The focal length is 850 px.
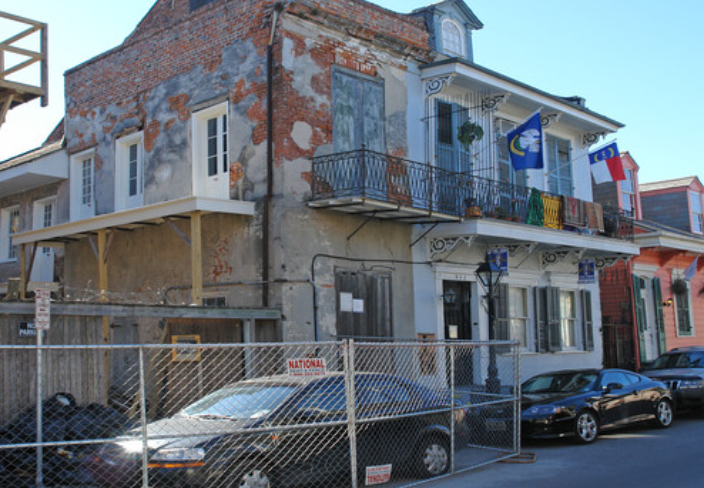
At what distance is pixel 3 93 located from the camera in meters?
11.1

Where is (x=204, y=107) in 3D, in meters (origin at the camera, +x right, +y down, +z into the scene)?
(-3.04, -2.81, 17.33)

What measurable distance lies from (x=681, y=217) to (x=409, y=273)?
52.9ft

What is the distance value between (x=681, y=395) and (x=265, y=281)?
340 inches

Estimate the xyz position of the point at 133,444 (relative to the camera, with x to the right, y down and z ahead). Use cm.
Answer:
(-221, 202, 858)

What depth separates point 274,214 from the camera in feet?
51.6

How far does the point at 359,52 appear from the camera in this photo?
17.4 m

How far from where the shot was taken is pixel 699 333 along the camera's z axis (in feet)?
93.6

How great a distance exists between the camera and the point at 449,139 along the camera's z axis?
19093 millimetres

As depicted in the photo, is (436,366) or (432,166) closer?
(436,366)

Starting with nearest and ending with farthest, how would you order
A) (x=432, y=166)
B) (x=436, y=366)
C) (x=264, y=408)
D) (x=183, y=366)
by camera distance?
(x=264, y=408), (x=436, y=366), (x=183, y=366), (x=432, y=166)

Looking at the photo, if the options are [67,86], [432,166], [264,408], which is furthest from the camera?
[67,86]

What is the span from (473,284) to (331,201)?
5276mm

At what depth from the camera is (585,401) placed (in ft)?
45.9

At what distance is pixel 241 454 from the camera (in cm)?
841

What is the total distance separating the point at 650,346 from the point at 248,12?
647 inches

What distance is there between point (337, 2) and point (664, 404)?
1003 cm

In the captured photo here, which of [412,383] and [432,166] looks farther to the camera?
[432,166]

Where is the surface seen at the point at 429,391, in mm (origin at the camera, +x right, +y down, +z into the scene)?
(947, 1797, 10416)

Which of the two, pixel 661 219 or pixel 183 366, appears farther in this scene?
pixel 661 219

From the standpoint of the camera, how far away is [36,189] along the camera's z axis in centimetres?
2163

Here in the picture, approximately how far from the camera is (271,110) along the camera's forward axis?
1593 centimetres

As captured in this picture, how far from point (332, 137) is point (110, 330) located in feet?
18.8
